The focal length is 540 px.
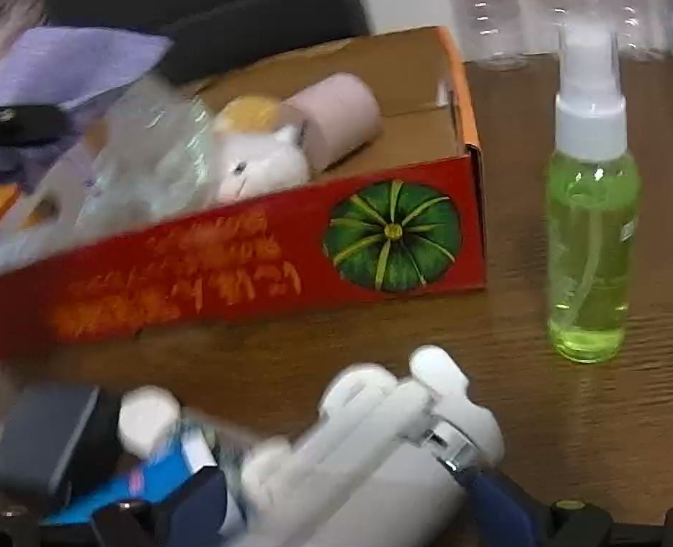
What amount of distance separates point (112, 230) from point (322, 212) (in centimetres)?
16.6

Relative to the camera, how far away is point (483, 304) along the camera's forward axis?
23.8cm

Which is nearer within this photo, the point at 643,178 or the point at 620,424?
the point at 620,424

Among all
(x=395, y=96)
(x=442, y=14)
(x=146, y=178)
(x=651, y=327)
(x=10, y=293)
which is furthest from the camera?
(x=442, y=14)

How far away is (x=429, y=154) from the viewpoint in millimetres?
358

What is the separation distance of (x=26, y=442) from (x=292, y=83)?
32.3cm

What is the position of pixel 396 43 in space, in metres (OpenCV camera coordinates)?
(0.044, -0.178, 0.384)

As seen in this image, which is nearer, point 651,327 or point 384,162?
point 651,327

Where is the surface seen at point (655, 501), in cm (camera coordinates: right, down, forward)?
(10.8, 7.3, 14.5)

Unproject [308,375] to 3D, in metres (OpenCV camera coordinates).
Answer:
(-0.013, 0.045, 0.233)

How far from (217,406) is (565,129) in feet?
0.596

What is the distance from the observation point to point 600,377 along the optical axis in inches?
7.50

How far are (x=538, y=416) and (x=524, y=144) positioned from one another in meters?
0.218

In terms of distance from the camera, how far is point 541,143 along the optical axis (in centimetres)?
34.0

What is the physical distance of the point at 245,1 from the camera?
1.265 ft

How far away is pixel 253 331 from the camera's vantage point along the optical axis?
0.870 ft

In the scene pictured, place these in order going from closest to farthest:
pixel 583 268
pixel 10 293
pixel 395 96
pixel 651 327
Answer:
pixel 583 268, pixel 651 327, pixel 10 293, pixel 395 96

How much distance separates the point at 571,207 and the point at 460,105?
0.096 m

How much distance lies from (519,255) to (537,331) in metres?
0.053

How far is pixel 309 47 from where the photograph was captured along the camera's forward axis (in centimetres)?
40.5

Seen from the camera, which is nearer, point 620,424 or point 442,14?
point 620,424

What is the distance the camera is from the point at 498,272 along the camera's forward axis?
252 millimetres

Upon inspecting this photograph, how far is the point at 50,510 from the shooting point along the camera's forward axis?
0.602 ft
